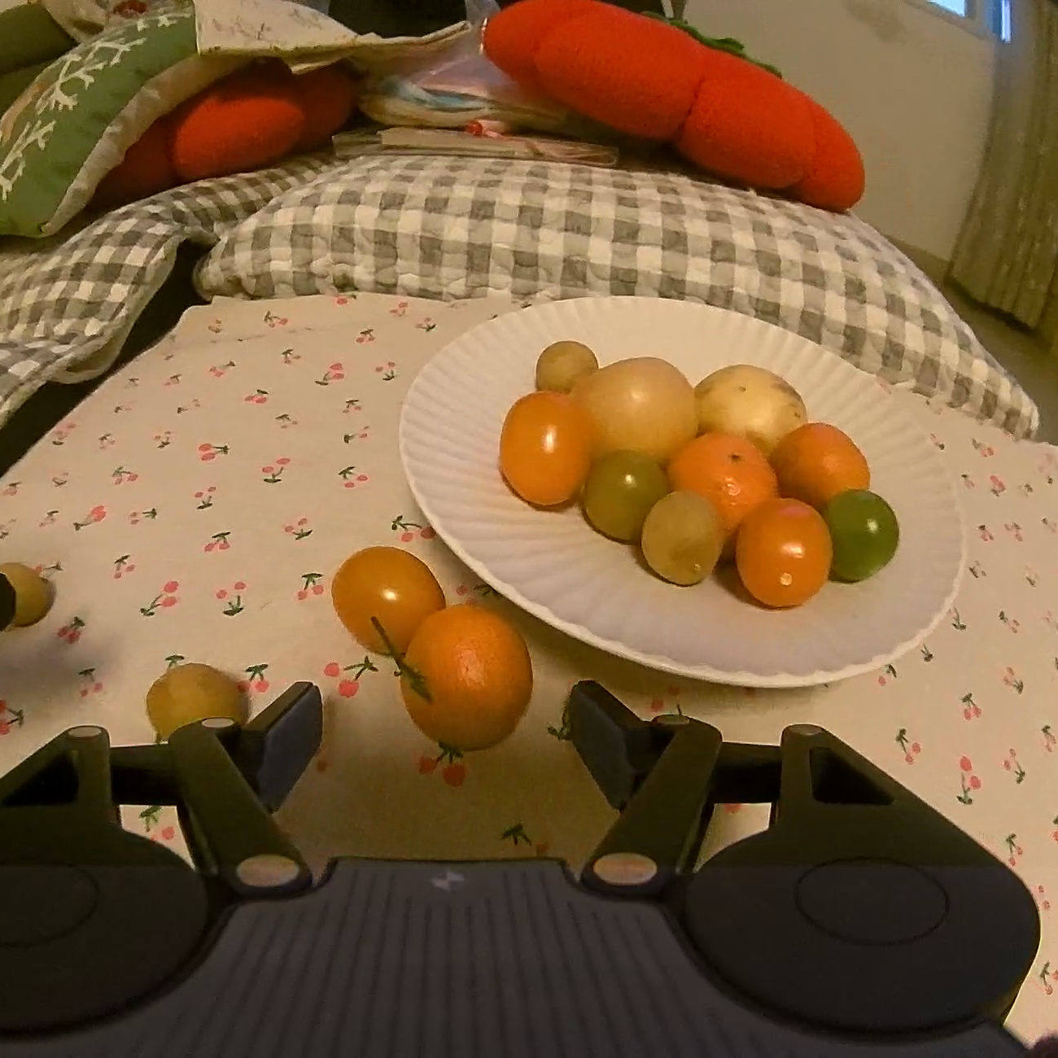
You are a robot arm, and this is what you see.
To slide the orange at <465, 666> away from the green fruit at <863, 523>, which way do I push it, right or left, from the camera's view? Left
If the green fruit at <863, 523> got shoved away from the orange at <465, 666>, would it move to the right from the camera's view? Yes
